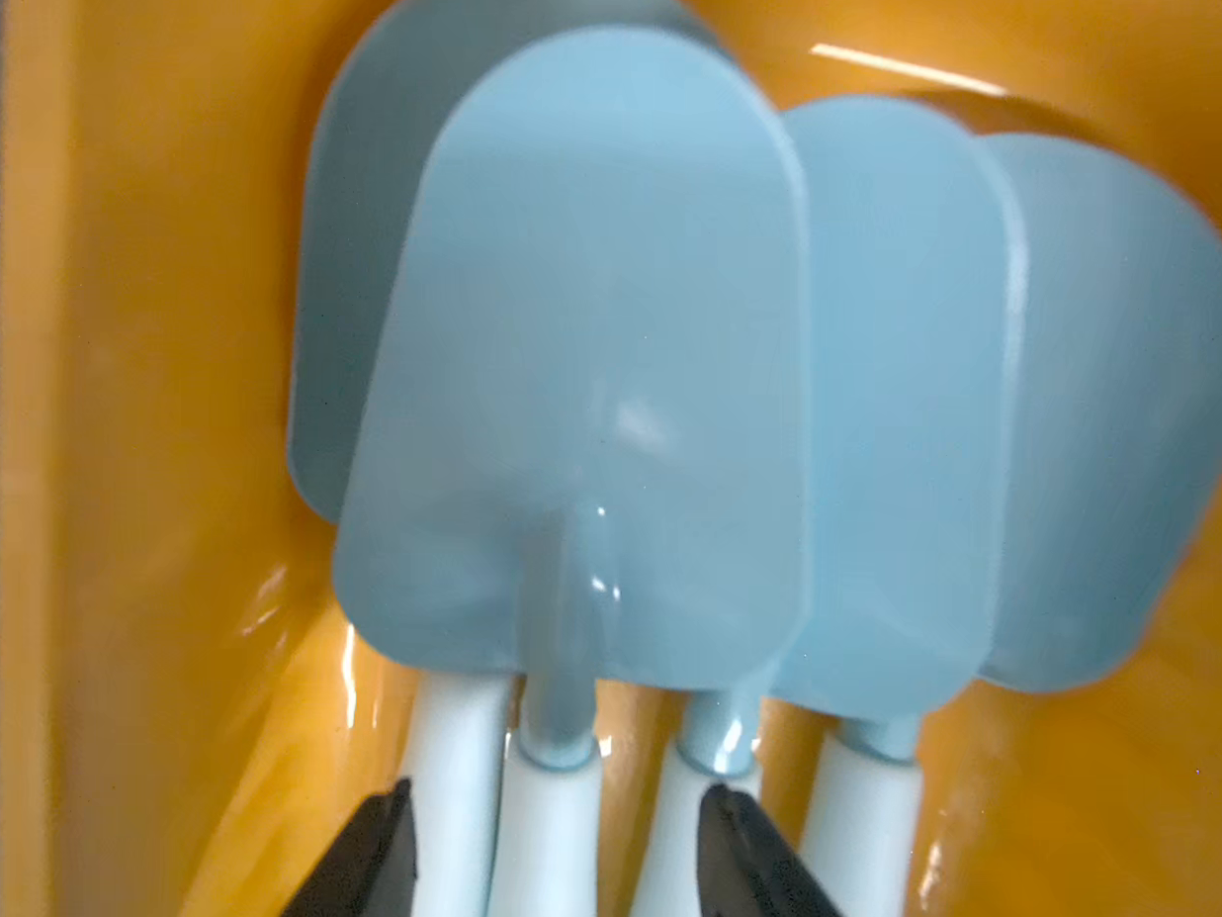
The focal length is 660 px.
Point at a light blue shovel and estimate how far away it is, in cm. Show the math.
Position in the image: (575, 533)
Endpoints: (335, 551), (805, 551)
Size in the image = 805 - 335 = 470 px
Actual size ≈ 6.4 cm
Distance = focal length × actual size / size in the image = 660 × 6.4 / 470 = 9.0 cm
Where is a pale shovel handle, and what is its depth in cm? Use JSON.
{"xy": [458, 722], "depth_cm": 11.0}
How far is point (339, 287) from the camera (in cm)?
9.0
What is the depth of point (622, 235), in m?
0.076
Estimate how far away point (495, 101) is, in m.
0.071
